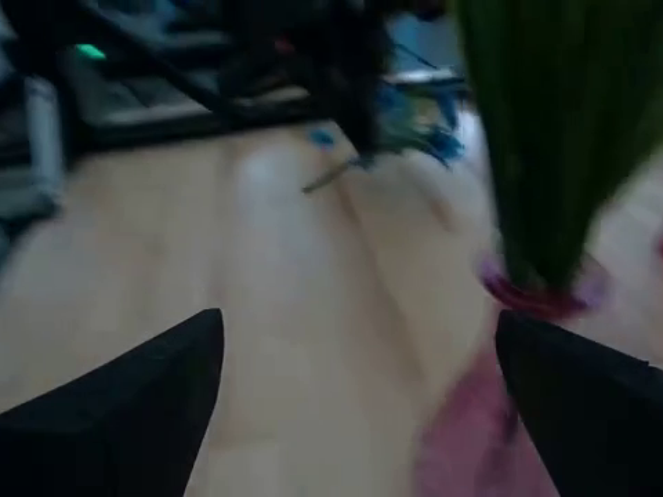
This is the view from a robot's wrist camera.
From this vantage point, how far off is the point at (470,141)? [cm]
The depth is 54.8cm.
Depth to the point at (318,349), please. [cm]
I'd estimate 29.9cm.
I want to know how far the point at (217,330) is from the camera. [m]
Approximately 0.098m.
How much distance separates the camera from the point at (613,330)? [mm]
Depth: 293mm.
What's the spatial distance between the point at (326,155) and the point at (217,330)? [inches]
It's about 18.5in.
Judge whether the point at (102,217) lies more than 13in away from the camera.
yes
